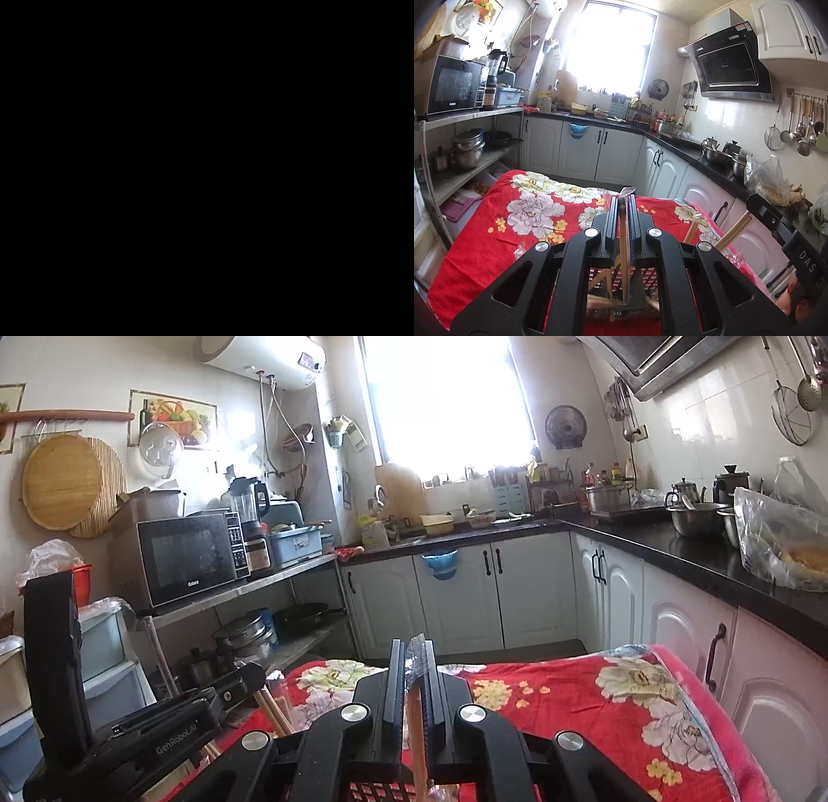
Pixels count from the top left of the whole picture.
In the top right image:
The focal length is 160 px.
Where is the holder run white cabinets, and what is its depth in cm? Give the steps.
Pixel: (582, 149)
Edge pixels: (559, 148), (598, 154)
Size in pixels = √((598 − 559)² + (154 − 148)²) = 39 px
Physical size ≈ 40.1 cm
Depth = focal length × physical size ÷ size in pixels = 160 × 40.1 ÷ 39 = 164.5 cm
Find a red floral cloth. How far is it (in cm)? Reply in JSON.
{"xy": [505, 233], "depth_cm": 27.1}
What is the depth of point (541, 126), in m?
1.390
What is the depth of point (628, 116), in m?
1.928
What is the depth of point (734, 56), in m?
0.758
